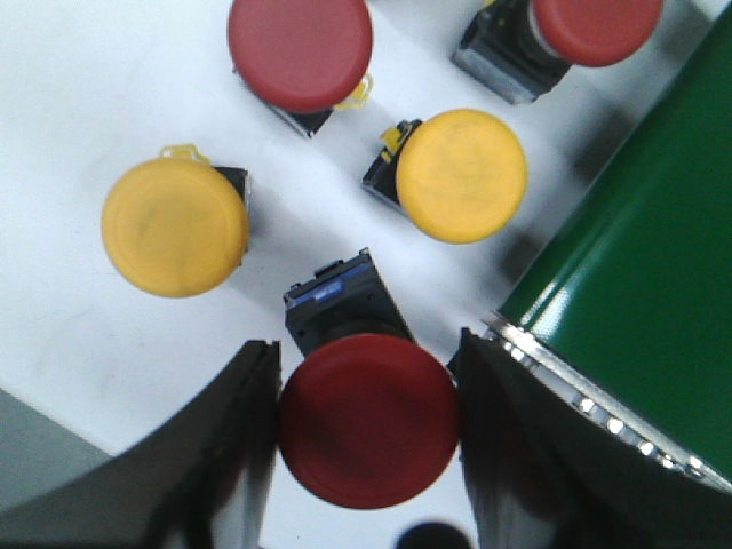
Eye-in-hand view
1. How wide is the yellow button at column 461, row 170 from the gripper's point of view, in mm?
38 mm.
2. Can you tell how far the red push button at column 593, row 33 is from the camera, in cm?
15.8 cm.
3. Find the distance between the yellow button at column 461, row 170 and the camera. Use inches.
6.3 in.
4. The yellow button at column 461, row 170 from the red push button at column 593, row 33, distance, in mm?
53 mm.
